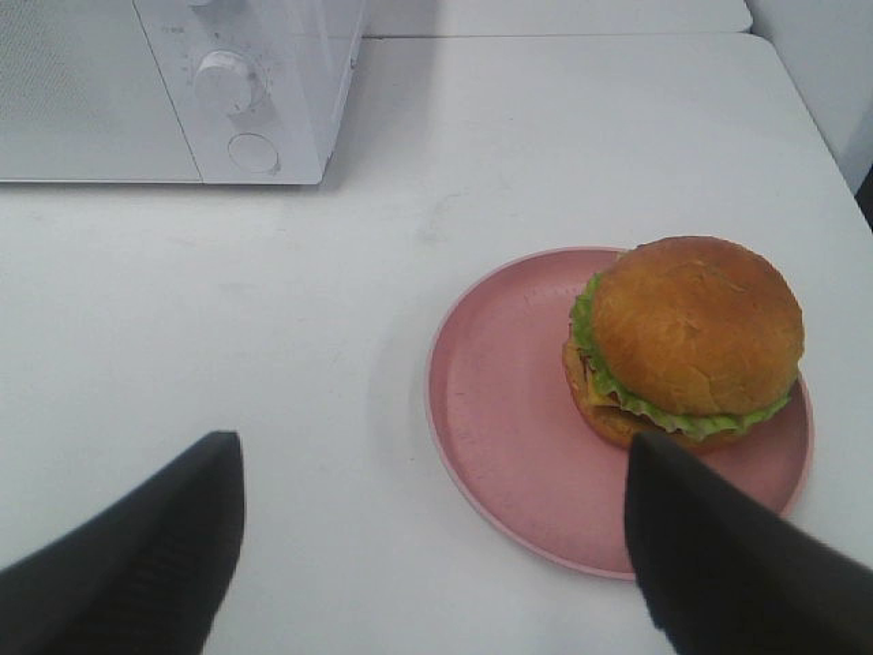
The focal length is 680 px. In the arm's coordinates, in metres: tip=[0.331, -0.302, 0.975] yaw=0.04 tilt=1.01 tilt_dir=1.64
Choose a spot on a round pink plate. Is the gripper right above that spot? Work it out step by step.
Round pink plate: at (498, 411)
Going straight down, the gripper lands: below the image
Offset right in the image ≈ 0.034 m
Offset up in the image ≈ 0.142 m
Image right, in the arm's axes = (cos(yaw), sin(yaw)) = (cos(0.04), sin(0.04)) = (0.999, 0.040)
Image up, in the arm's axes = (-sin(yaw), cos(yaw)) = (-0.040, 0.999)
Move = offset right × image right + offset up × image up = 0.034 × (0.999, 0.040) + 0.142 × (-0.040, 0.999) = (0.028, 0.143) m
Target = tip + move = (0.331, -0.302) + (0.028, 0.143) = (0.359, -0.159) m
Distance to move = √(0.028² + 0.143²) = 0.146 m
Lined up (within 0.02 m)? 0.146 ≥ 0.02, so no
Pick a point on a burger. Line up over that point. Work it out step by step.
Burger: at (689, 343)
Going straight down, the gripper lands: below the image
Offset right in the image ≈ 0.118 m
Offset up in the image ≈ 0.129 m
Image right, in the arm's axes = (cos(yaw), sin(yaw)) = (cos(0.04), sin(0.04)) = (0.999, 0.040)
Image up, in the arm's axes = (-sin(yaw), cos(yaw)) = (-0.040, 0.999)
Move = offset right × image right + offset up × image up = 0.118 × (0.999, 0.040) + 0.129 × (-0.040, 0.999) = (0.113, 0.134) m
Target = tip + move = (0.331, -0.302) + (0.113, 0.134) = (0.444, -0.168) m
Distance to move = √(0.113² + 0.134²) = 0.175 m
Lined up before the move (within 0.02 m)? 0.175 ≥ 0.02, so no
